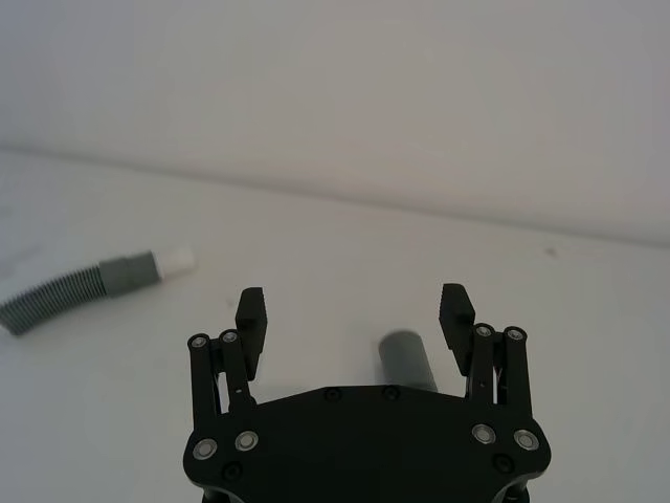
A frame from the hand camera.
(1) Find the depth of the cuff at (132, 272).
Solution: 29.5 cm.
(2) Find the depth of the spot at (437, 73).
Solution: 31.7 cm.
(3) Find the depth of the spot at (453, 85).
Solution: 31.8 cm.
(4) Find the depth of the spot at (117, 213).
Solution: 38.0 cm.
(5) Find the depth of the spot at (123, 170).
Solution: 44.0 cm.
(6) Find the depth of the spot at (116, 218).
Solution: 37.4 cm.
